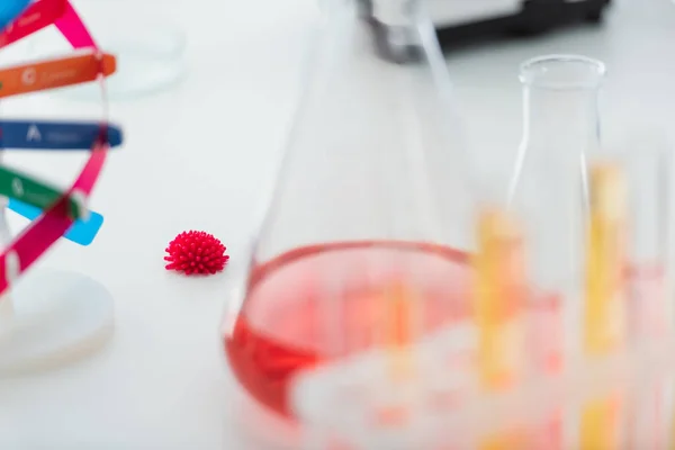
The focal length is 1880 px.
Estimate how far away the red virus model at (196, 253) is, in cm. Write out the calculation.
Edge pixels: (163, 257), (229, 257)
True span ~ 2.7 cm
Span in the image = 229 - 163 = 66 px
Depth = focal length * true span / span in the image = 1880 * 2.7 / 66 = 76.9 cm
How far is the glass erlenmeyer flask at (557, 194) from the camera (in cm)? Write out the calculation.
Edge pixels: (569, 54), (541, 369)
True span ~ 12.3 cm
Span in the image = sqrt((569 - 541)**2 + (369 - 54)**2) = 316 px
Depth = focal length * true span / span in the image = 1880 * 12.3 / 316 = 73.2 cm
